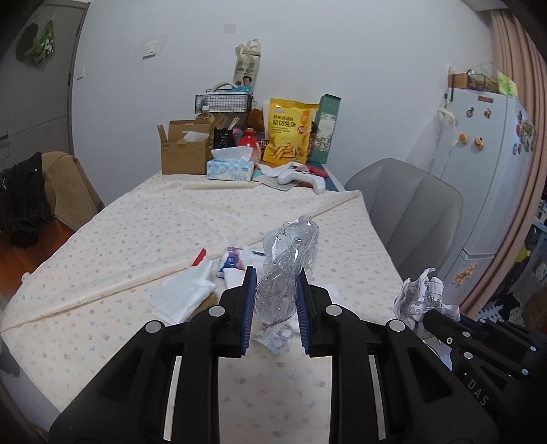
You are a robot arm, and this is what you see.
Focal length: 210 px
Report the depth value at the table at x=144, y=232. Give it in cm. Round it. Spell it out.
Thirty-seven centimetres
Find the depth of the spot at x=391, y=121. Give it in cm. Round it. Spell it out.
Ninety-five centimetres
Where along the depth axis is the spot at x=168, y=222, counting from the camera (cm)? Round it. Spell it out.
Forty-one centimetres
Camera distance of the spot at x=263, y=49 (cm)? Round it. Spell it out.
Eighty-one centimetres
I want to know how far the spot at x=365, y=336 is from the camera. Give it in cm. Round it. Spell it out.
Six centimetres
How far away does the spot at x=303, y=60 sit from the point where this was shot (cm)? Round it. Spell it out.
Eighty-three centimetres
